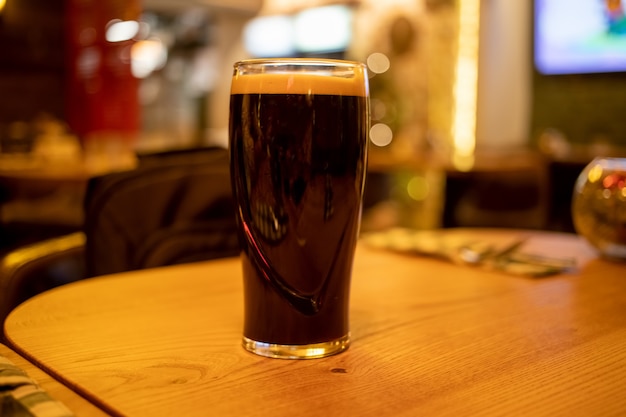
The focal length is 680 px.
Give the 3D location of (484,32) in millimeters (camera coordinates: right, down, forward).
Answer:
(1311, -1346, 5223)

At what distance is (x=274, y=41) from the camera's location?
7.95 m

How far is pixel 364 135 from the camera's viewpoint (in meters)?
0.54

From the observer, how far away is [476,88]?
527 cm

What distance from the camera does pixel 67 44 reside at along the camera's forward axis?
5.14 m

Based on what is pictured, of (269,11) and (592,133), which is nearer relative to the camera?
(592,133)

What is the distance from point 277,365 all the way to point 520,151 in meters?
3.91

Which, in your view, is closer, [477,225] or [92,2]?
[477,225]

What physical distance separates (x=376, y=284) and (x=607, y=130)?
4097mm

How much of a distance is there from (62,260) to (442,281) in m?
0.53

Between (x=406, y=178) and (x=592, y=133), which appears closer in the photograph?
(x=592, y=133)

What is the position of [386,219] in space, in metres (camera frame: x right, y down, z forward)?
(0.59, 0.09, 5.52)

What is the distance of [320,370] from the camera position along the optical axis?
489 mm

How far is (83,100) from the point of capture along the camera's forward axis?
496 cm

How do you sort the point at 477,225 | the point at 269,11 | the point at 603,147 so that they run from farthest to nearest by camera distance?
the point at 269,11 > the point at 603,147 > the point at 477,225

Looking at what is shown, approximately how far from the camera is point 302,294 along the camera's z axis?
1.74 feet

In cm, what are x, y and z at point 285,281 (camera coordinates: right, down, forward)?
(-2, 6, 53)

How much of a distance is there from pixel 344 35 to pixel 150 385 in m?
6.52

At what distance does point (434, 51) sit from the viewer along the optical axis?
18.9 ft

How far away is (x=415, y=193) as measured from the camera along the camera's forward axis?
17.3ft

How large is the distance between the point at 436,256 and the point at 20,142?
3041mm

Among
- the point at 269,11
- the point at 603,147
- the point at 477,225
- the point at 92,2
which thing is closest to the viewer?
the point at 477,225

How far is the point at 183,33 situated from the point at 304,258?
1007 cm
